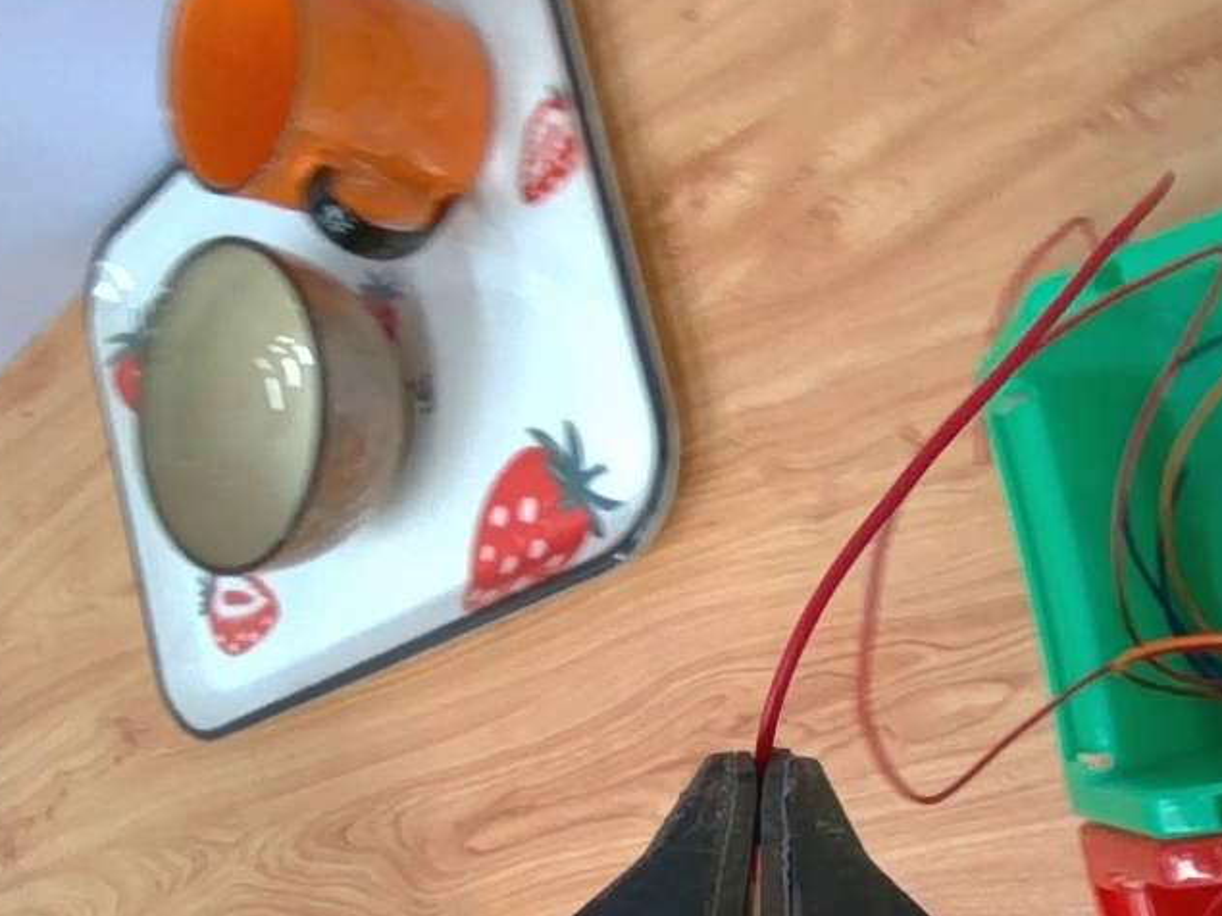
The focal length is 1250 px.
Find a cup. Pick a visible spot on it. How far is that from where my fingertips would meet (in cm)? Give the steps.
Where the fingertips would meet: pixel (750, 777), depth ≈ 14.9 cm
Cup: pixel (322, 74), depth ≈ 40.3 cm
Ahead = object depth - fingertip depth = 40.3 - 14.9 = 25.4 cm
Right of the fingertips ≈ -14.1 cm
Down from the fingertips ≈ -20.0 cm
Straight-line distance = sqrt(ahead^2 + right^2 + down^2) = sqrt(25.4^2 + (-14.1)^2 + (-20.0)^2) = 35.3 cm
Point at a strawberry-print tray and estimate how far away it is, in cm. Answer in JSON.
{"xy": [528, 507], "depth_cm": 47.1}
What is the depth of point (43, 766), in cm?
74.5
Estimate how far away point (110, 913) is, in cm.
70.6
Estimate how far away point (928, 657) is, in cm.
37.6
